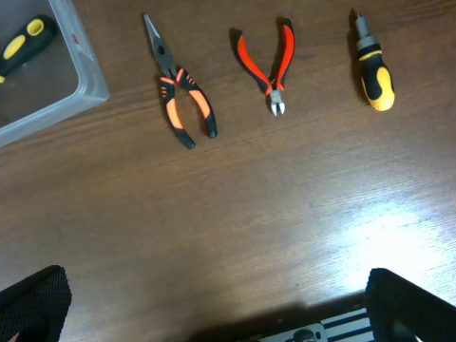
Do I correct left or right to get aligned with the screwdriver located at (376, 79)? Going by the photo, right.
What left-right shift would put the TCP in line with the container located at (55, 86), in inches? Close to 8 in to the left.
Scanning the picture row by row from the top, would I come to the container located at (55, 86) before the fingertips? Yes.
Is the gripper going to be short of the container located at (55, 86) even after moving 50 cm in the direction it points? no
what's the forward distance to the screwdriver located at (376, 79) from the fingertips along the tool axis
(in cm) Estimated 30 cm.
